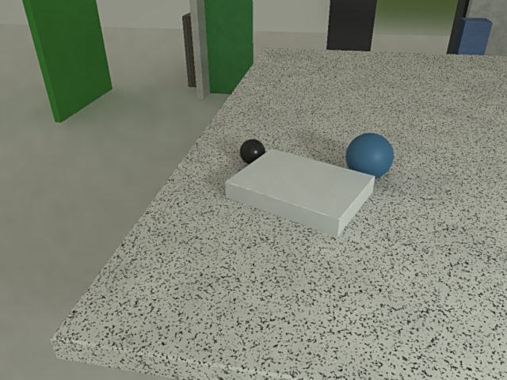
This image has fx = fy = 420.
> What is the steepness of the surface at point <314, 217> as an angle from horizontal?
90°
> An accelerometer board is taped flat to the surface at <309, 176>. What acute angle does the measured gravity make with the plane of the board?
90°
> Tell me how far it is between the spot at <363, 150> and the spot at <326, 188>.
8 cm
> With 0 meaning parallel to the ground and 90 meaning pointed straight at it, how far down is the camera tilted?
31°
